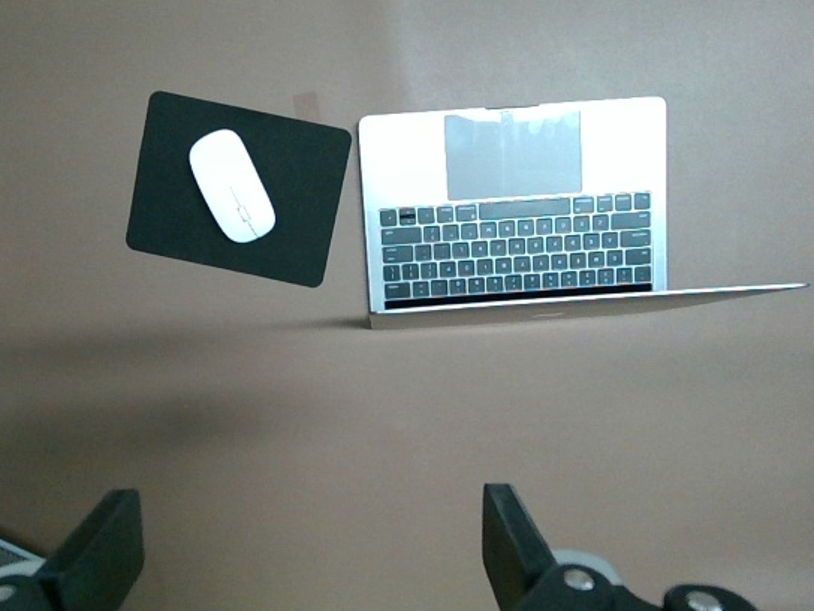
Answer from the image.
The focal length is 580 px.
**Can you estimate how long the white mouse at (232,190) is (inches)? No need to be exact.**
Somewhere around 4 inches.

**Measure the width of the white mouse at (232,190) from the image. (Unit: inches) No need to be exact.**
Something like 2 inches.

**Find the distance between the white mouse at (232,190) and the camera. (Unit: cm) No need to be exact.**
It's 56 centimeters away.

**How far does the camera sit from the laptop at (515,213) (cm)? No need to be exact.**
Roughly 58 centimeters from the viewpoint.

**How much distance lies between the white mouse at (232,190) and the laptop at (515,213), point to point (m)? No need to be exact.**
0.28 meters

